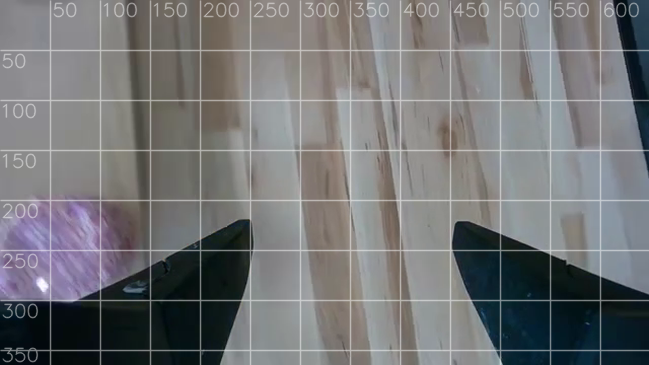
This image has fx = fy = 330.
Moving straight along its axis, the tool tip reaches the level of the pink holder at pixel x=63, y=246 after 54 millimetres.
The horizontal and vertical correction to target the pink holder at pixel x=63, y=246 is 150 millimetres left and 35 millimetres down.
